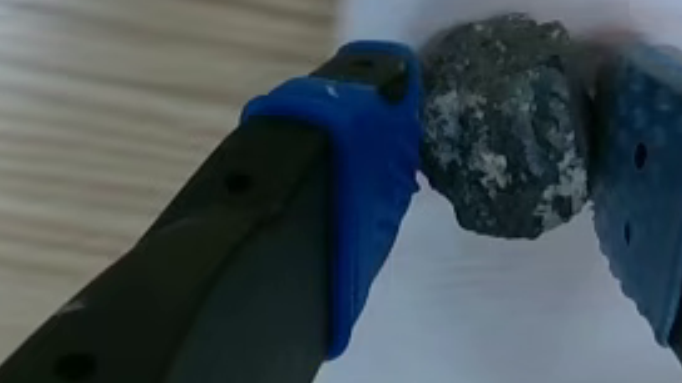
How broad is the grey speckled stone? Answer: 0.9 inches
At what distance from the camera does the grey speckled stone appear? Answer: 5.0 inches
